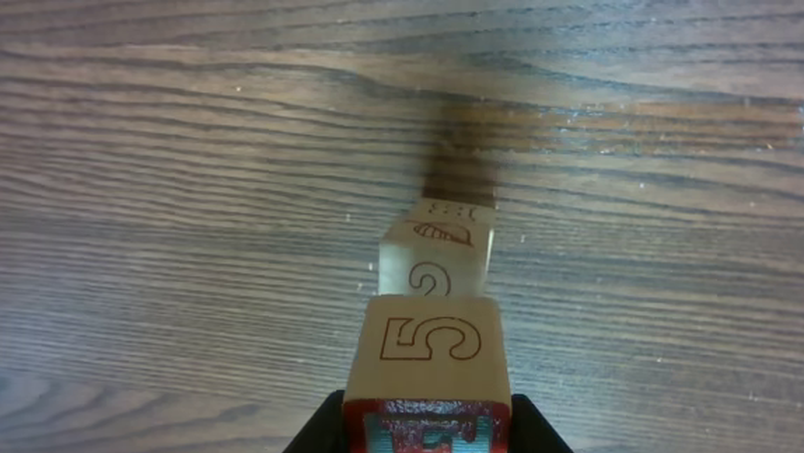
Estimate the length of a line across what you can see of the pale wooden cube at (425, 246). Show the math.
Actual span ≈ 3.3 cm
Edges: (380, 245), (490, 249)
Apparent span = √((490 - 380)² + (249 - 245)²) = 110 px
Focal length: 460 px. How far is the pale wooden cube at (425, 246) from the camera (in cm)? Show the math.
Distance = focal length · actual span / apparent span = 460 · 3.3 / 110 = 13.8 cm
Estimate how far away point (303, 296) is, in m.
0.203
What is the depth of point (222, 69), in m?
0.175
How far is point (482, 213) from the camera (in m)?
0.170
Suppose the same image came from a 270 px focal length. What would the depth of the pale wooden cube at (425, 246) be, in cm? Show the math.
Distance = focal length · actual span / apparent span = 270 · 3.3 / 110 = 8.1 cm
